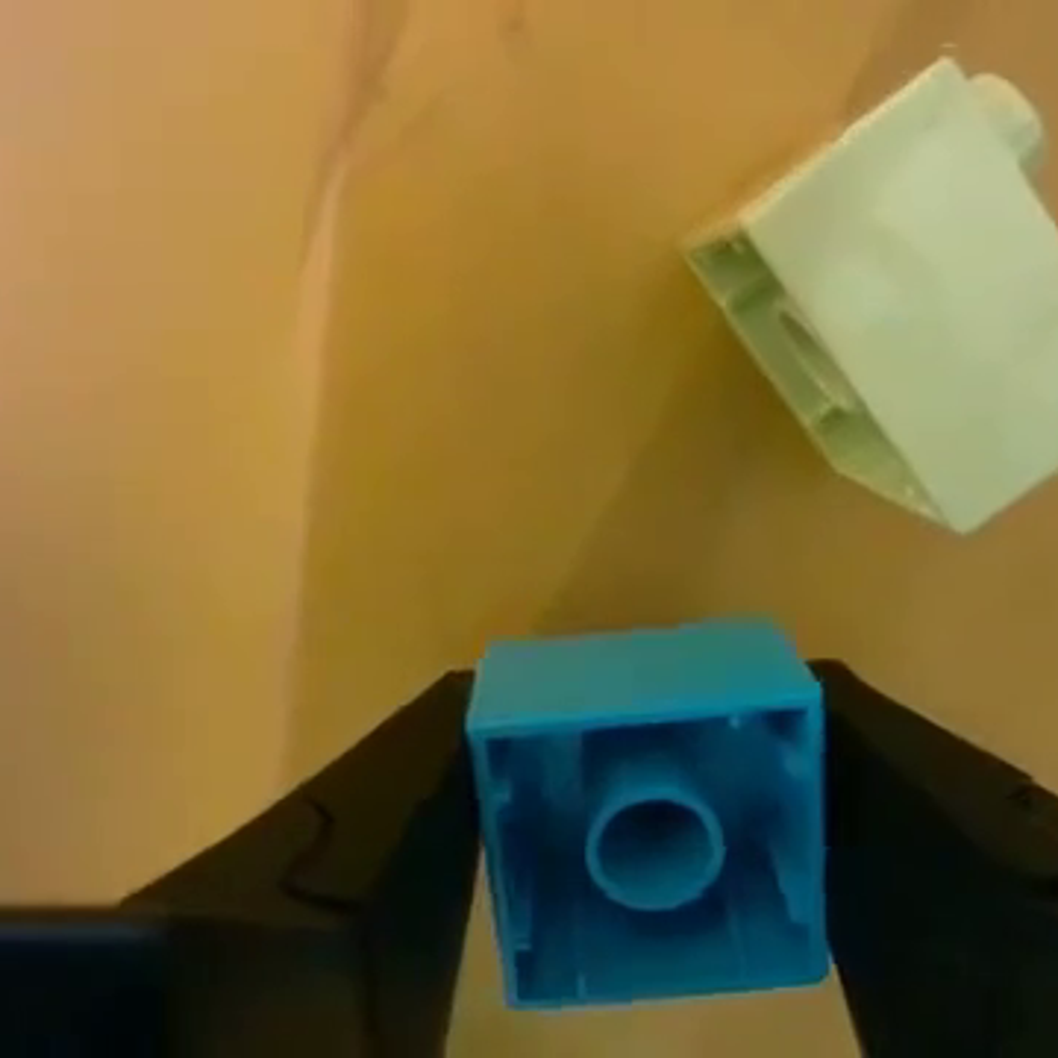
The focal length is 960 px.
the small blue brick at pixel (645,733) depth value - 0.09 meters
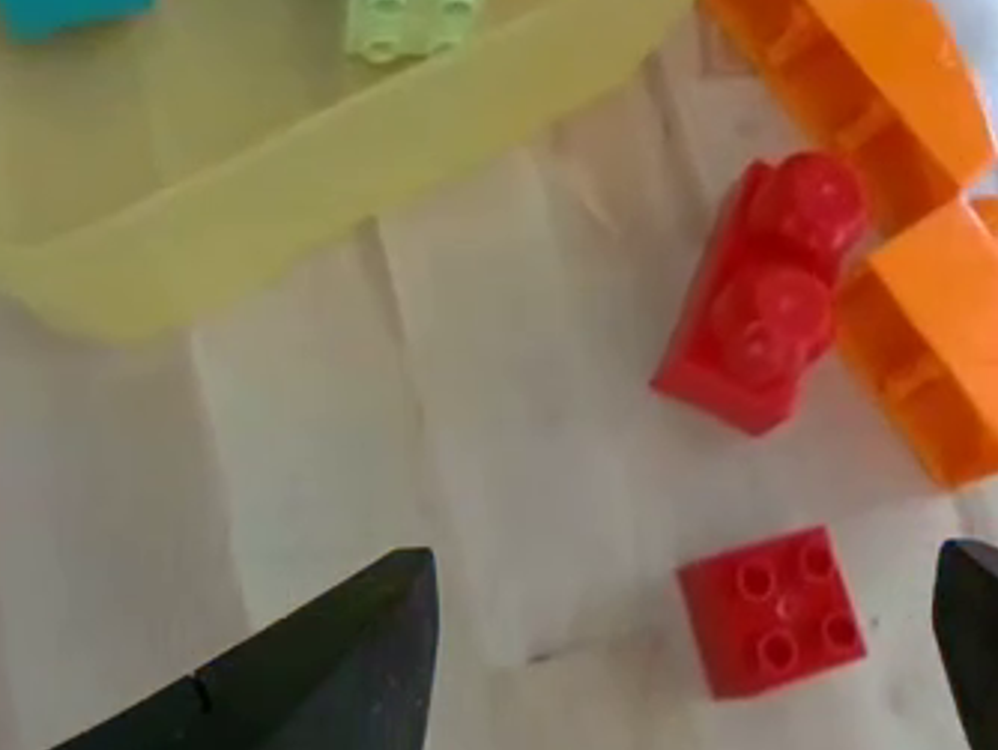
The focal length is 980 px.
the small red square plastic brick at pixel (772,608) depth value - 0.22 meters
